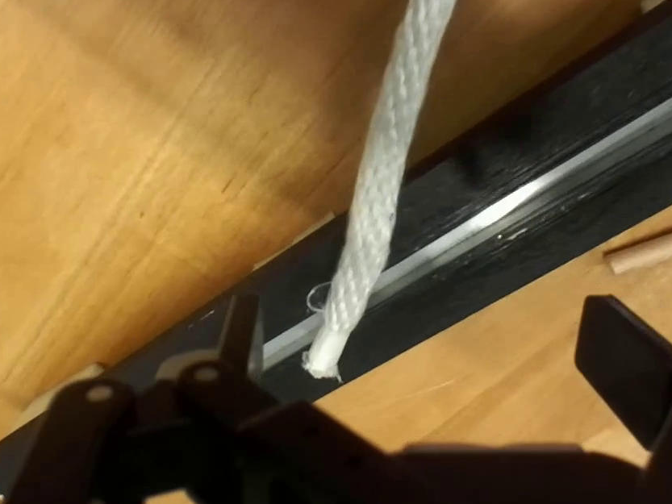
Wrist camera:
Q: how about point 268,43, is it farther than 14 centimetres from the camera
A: Yes.
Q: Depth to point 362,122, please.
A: Approx. 27.4 centimetres.
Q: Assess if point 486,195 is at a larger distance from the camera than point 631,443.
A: No.
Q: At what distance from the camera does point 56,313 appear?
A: Approx. 32.5 centimetres.
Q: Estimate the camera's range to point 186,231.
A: Approx. 30.1 centimetres.
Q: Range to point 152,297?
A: Approx. 32.0 centimetres.
